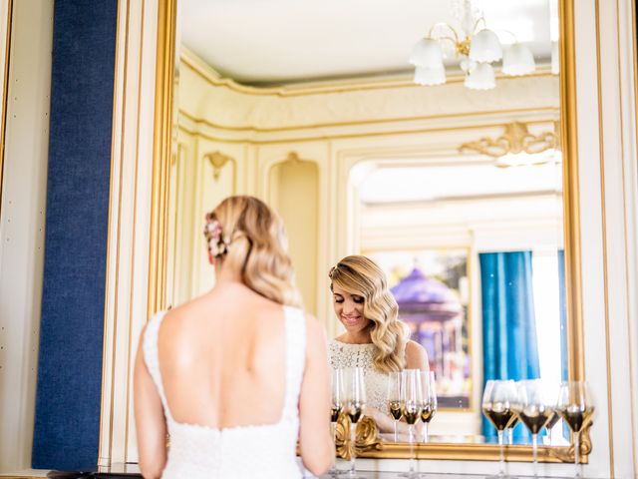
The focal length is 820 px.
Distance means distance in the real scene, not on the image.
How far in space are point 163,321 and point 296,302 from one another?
1.10 ft

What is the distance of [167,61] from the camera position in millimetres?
3053

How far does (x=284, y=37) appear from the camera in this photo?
317 cm

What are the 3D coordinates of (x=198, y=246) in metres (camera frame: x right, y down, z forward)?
(-0.44, 0.03, 3.03)

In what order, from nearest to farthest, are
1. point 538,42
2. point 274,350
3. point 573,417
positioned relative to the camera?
1. point 274,350
2. point 573,417
3. point 538,42

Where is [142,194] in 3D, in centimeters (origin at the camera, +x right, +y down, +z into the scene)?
(-65, -17, 302)

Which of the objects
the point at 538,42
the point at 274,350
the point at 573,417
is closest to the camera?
the point at 274,350

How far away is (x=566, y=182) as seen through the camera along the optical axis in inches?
105

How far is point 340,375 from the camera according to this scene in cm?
251

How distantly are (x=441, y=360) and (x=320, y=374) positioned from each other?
781 millimetres

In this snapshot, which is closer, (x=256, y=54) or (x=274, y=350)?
(x=274, y=350)

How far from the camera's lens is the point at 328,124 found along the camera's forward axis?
3.12m

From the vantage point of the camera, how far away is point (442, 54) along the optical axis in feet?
9.86

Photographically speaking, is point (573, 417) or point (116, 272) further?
point (116, 272)

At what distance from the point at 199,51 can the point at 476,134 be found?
42.9 inches

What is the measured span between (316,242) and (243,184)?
375mm

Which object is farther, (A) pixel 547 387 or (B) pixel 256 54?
(B) pixel 256 54

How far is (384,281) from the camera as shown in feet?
9.35

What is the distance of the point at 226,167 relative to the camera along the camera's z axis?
3.09m

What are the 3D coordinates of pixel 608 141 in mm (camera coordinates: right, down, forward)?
(933, -316, 2650)

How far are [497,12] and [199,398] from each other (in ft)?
5.80

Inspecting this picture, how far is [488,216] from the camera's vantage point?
2809 mm

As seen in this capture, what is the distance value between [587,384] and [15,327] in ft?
6.61
